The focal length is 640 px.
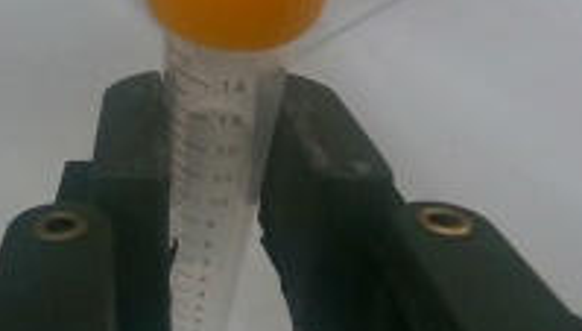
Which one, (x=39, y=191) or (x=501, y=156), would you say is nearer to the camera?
(x=39, y=191)

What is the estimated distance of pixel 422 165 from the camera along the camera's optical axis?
25.1 centimetres

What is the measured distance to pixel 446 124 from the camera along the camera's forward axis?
26.4cm

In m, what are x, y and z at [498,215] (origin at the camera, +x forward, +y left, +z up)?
(0.243, -0.071, -0.017)

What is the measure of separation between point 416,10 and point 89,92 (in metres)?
0.15

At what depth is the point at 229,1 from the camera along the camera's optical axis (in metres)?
0.07

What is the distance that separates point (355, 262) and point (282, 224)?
1.3 centimetres

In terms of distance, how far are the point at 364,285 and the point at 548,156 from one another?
0.645 feet

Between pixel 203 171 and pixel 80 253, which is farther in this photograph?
pixel 203 171

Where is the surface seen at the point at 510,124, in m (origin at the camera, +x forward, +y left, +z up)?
(0.267, -0.083, 0.016)

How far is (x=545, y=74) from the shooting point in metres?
0.28

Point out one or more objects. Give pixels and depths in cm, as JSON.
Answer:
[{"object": "tube", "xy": [220, 209], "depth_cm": 9.6}]

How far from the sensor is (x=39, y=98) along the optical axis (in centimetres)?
24.9

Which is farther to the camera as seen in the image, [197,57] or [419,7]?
[419,7]

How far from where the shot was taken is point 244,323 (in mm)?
207

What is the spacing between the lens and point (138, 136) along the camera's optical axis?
0.271 ft

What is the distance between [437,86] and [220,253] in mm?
191

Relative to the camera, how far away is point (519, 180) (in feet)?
0.83
